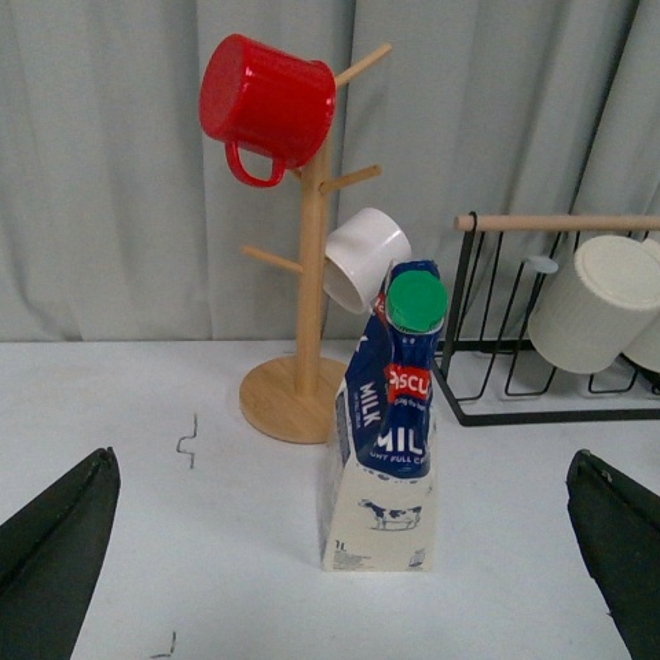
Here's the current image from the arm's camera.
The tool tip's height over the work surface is 10.1 inches.
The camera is 12.8 inches above the work surface.
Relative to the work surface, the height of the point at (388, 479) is 4.3 inches.
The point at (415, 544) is 1.4 inches above the work surface.
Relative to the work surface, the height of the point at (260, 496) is 0.0 inches.
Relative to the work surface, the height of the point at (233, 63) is 11.8 inches.
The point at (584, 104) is 10.3 inches above the work surface.
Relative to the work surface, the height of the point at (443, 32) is 12.4 inches.
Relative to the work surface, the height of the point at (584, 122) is 9.7 inches.
